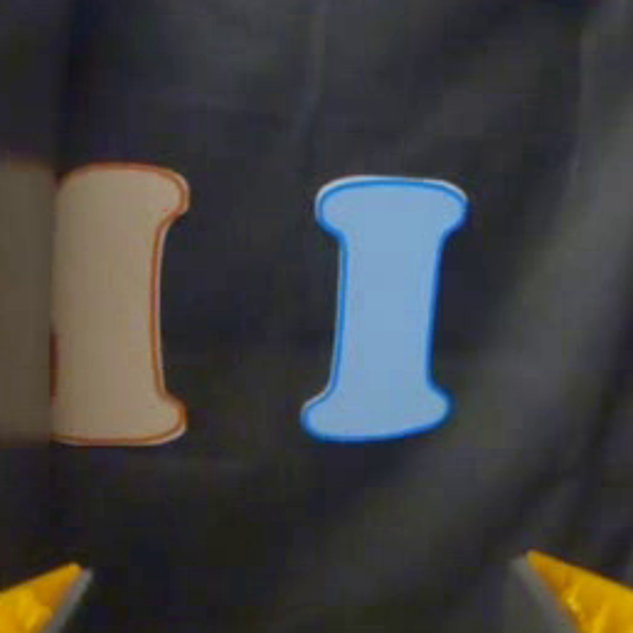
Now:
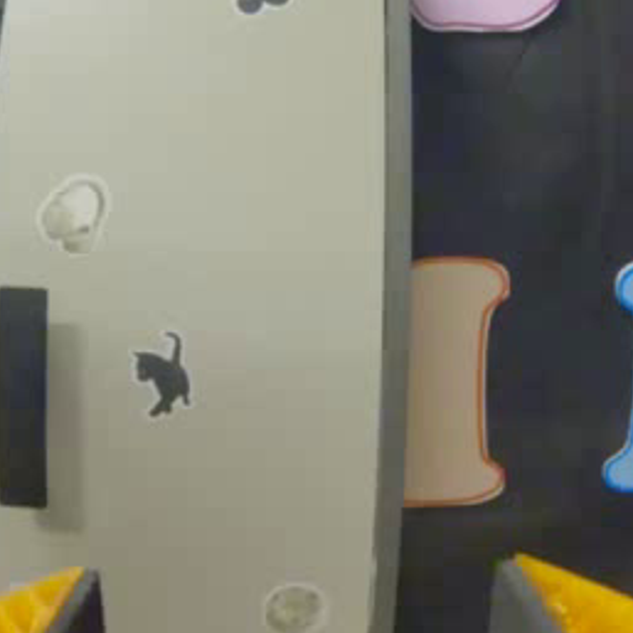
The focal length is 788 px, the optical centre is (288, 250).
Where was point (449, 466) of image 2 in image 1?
[118, 400]
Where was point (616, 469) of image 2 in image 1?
[317, 414]
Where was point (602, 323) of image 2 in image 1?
[298, 248]
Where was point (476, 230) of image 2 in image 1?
[152, 134]
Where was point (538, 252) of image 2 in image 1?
[224, 163]
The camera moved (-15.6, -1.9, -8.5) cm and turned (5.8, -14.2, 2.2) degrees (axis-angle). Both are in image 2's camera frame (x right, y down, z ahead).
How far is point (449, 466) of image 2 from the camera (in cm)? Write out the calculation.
Same point in image 1: (118, 400)
Lens distortion: too large to triangulate
Estimated depth ≈ 85.6 cm
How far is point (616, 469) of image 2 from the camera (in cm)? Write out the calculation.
Same point in image 1: (317, 414)
Lens distortion: too large to triangulate
Estimated depth ≈ 84.7 cm
